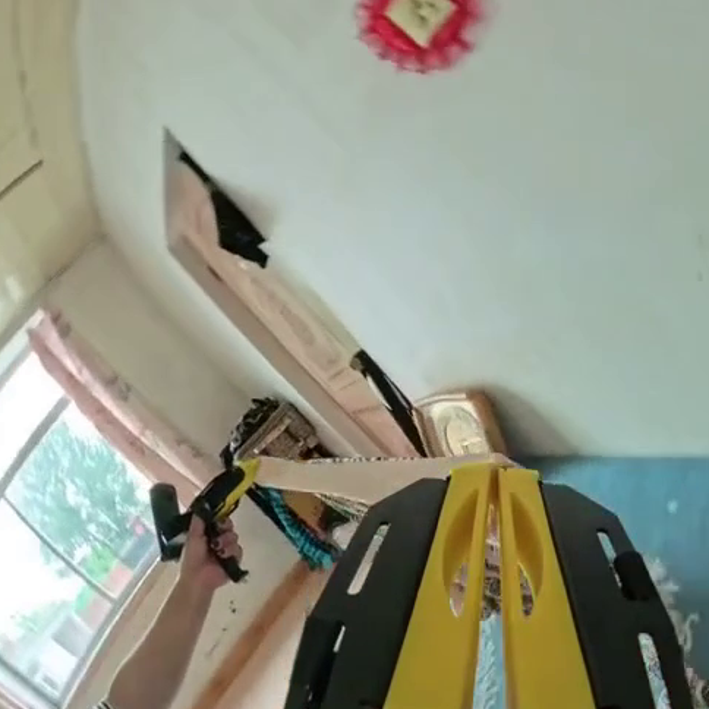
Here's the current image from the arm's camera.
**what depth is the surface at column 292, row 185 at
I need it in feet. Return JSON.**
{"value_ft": 4.1}

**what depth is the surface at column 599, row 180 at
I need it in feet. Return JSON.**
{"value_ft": 1.9}

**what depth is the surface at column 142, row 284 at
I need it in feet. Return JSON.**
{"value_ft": 11.6}

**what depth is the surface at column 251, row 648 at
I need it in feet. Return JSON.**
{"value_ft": 9.6}

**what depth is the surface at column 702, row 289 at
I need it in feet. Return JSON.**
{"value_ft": 1.7}

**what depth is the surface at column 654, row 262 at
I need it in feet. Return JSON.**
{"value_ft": 1.9}

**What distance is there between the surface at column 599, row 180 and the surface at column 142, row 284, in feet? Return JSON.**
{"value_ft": 12.2}

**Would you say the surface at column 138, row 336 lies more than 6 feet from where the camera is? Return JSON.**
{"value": true}

